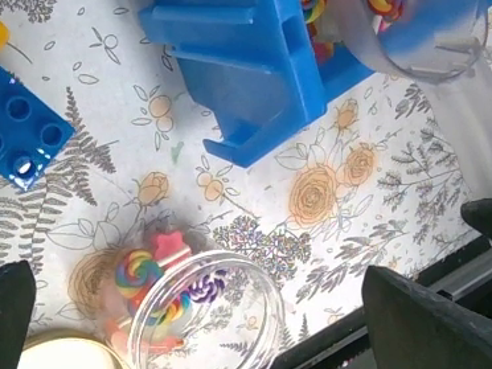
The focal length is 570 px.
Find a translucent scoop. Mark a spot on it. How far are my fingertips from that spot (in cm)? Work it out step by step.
Where the fingertips would meet: pixel (192, 279), depth ≈ 14.9 cm
Translucent scoop: pixel (426, 49), depth ≈ 23.8 cm
Ahead = object depth − fingertip depth = 23.8 − 14.9 = 8.9 cm
Right of the fingertips ≈ 9.7 cm
Down from the fingertips ≈ -8.5 cm
Distance = √(ahead² + right² + down²) = √(8.9² + 9.7² + (-8.5)²) = 15.7 cm
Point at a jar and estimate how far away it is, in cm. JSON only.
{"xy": [192, 339], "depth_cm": 35.2}
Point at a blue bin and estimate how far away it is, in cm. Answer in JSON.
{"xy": [224, 15], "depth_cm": 20.0}
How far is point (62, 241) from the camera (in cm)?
28.8
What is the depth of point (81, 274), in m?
0.30
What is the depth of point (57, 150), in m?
0.22
